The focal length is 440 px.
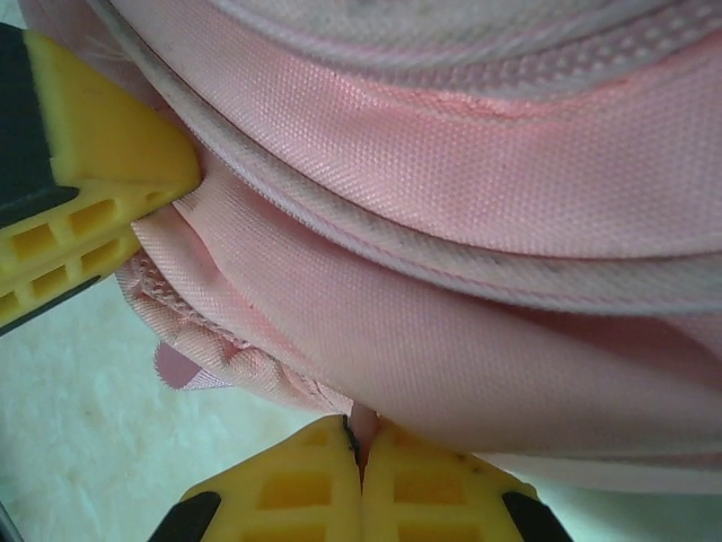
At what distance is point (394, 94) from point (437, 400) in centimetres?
4.3

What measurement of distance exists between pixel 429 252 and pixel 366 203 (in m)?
0.01

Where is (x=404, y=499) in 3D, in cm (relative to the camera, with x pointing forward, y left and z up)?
(6.8, -0.6, -3.6)

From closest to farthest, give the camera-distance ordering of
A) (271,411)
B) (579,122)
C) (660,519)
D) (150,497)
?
(579,122)
(660,519)
(271,411)
(150,497)

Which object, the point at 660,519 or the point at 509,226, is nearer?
the point at 509,226

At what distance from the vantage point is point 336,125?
0.06m

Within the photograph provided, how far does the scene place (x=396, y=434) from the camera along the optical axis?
80 mm

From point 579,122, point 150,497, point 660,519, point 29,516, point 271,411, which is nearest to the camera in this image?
point 579,122

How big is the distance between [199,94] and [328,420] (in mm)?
66

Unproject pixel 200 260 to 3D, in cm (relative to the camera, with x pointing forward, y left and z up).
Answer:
(9.9, 3.7, 0.2)

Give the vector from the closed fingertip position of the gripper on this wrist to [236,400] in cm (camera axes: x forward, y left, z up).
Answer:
(8.4, 5.2, -1.7)

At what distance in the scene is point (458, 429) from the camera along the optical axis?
64mm

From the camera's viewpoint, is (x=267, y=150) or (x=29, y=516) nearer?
(x=267, y=150)

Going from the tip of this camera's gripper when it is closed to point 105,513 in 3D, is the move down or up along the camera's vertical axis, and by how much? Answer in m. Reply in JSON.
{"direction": "down", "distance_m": 0.085}

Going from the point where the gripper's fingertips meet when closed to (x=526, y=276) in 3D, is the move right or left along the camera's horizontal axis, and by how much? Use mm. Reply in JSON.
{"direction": "right", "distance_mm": 20}

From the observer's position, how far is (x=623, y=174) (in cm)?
5.0

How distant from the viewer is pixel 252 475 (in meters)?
0.07

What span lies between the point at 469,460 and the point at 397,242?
1.52 inches

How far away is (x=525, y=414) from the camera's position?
0.198 ft

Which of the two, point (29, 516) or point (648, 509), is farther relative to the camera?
point (29, 516)

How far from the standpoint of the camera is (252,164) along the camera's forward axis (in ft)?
0.23

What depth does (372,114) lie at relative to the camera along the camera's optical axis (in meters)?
0.06

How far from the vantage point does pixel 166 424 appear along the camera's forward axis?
0.20m

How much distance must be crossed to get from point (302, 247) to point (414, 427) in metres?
0.03

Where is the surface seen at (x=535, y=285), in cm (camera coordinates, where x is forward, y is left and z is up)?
(5.5, -2.2, -0.2)

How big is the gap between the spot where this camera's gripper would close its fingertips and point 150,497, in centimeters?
16.1

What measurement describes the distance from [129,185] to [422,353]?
59mm
